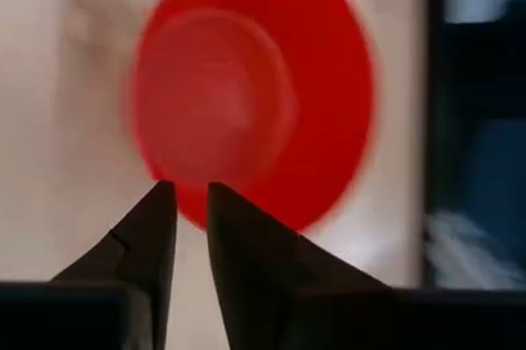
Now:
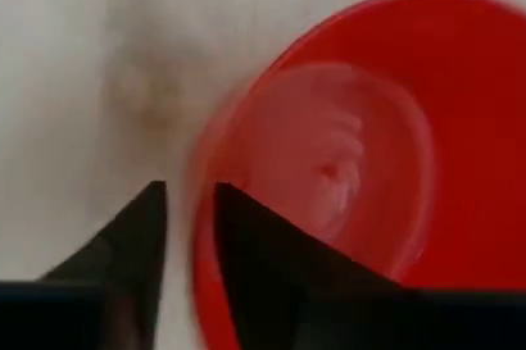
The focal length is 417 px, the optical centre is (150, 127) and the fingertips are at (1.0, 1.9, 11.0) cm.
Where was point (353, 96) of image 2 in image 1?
[223, 30]
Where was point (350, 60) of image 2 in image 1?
[212, 4]
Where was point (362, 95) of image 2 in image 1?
[229, 29]
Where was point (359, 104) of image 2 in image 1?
[228, 35]
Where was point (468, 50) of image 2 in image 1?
out of view
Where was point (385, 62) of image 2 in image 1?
[239, 4]
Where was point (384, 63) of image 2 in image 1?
[239, 5]
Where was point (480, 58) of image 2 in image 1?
out of view
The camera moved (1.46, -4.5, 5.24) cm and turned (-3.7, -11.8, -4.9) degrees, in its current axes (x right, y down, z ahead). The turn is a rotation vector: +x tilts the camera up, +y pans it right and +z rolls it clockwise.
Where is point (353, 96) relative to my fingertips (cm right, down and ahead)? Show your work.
Same point in image 1: (223, 30)
Lens distortion: small
Corrected for the turn = (223, 30) rotated by (3.7, 11.8, 4.9) degrees = (328, 5)
Shift in y = 5 − 96 = -91 px
Pixels from centre = 5 − 127 = -122 px
Depth = (focal length × move down − pixels from centre × move ahead) ÷ shift = (417 × (-4.5) − (-122) × 5.24) ÷ (-91) = (-1876.5 − (-639.28)) ÷ (-91) = -1237.22 ÷ (-91) = 13.6 cm
Right of the camera = (x − centre x) × depth ÷ focal length = (353 − 150) × 13.6 ÷ 417 = 6.6 cm
Down from the camera = (y − centre y) × depth ÷ focal length = (96 − 127) × 13.6 ÷ 417 = -1.0 cm
Offset = (right, down, depth) − fingertips = (6.6, -1.0, 13.6) − (1.0, 1.9, 11.0) = (5.6, -2.9, 2.6) cm
Between the fingers? no
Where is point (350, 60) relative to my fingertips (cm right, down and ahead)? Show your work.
Same point in image 1: (212, 4)
Lens distortion: small
Corrected for the turn = (212, 4) rotated by (3.7, 11.8, 4.9) degrees = (319, -24)
Shift in y = -24 − 60 = -84 px
Pixels from centre = -24 − 127 = -151 px
Depth = (focal length × move down − pixels from centre × move ahead) ÷ shift = (417 × (-4.5) − (-151) × 5.24) ÷ (-84) = (-1876.5 − (-791.24)) ÷ (-84) = -1085.26 ÷ (-84) = 12.9 cm
Right of the camera = (x − centre x) × depth ÷ focal length = (350 − 150) × 12.9 ÷ 417 = 6.2 cm
Down from the camera = (y − centre y) × depth ÷ focal length = (60 − 127) × 12.9 ÷ 417 = -2.1 cm
Offset = (right, down, depth) − fingertips = (6.2, -2.1, 12.9) − (1.0, 1.9, 11.0) = (5.2, -4.0, 1.9) cm
Between the fingers? no
